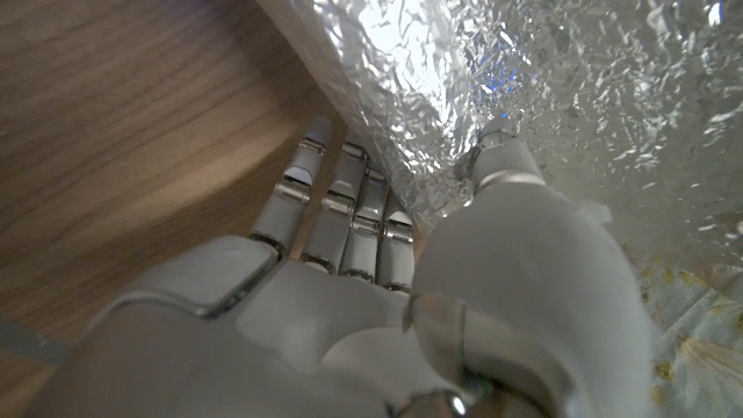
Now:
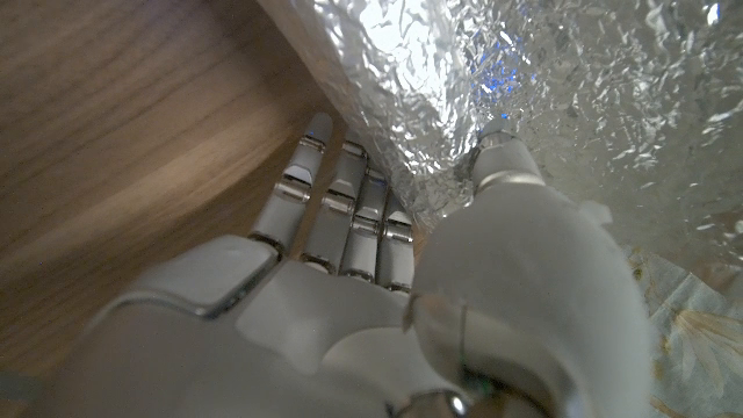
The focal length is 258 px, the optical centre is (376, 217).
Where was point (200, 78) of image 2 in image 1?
[251, 87]
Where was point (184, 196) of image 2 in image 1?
[224, 191]
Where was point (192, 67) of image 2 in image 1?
[246, 78]
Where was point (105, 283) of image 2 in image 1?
[148, 265]
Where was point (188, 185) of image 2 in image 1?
[230, 181]
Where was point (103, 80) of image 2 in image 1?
[172, 85]
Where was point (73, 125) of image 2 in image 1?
[142, 123]
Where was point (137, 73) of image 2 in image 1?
[200, 81]
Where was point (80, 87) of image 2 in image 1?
[152, 91]
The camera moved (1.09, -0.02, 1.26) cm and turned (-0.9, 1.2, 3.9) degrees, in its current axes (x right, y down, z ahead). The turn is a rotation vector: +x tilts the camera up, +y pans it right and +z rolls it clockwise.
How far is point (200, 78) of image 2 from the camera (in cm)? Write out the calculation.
Match in image 1: (251, 87)
Lens distortion: small, but non-square pixels can throw off triangulation
Estimated depth ≈ 12.9 cm
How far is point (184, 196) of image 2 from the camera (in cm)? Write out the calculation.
Match in image 1: (224, 191)
Lens distortion: small
Corrected for the turn = (224, 191) rotated by (0.9, -1.2, -3.9) degrees = (215, 197)
Disparity in x = 215 − 184 = 31 px
Pixels from centre = 215 − 376 = -161 px
Depth = (focal length × move right − pixels from centre × move ahead) ÷ disparity = (258 × 1.09 − (-161) × 1.26) ÷ 31 = (281.22 − (-202.86)) ÷ 31 = 484.08 ÷ 31 = 15.6 cm
